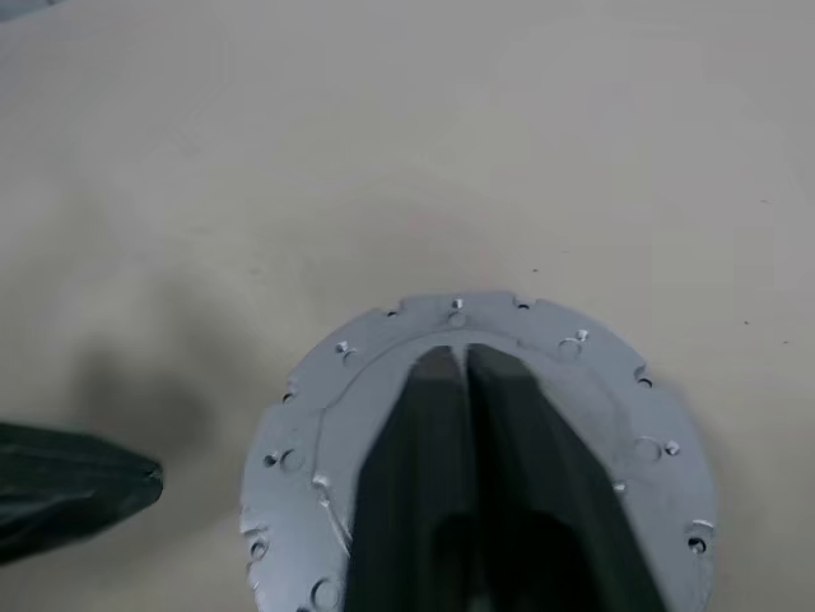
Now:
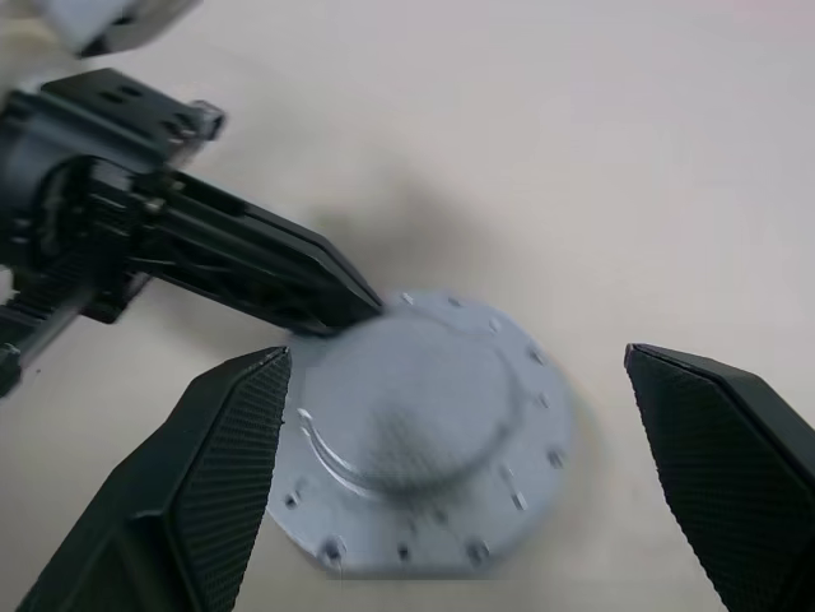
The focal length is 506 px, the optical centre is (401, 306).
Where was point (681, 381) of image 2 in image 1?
on the gripper
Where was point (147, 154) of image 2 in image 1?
moved
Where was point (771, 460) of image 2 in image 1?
on the gripper
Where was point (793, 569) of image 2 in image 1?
on the gripper
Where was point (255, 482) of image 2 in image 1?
on the gripper
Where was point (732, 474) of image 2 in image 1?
on the gripper
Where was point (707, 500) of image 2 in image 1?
on the gripper
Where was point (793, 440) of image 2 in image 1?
on the gripper
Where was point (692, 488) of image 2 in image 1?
on the gripper
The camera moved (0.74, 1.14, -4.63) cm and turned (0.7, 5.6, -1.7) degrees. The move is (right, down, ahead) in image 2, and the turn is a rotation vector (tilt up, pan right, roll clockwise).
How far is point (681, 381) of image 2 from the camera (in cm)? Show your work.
In image 1: it moves with the camera, so can't triangulate
Depth ≈ 8.1 cm
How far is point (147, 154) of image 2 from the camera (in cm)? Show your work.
In image 1: it moved, so can't triangulate
Depth ≈ 12.3 cm
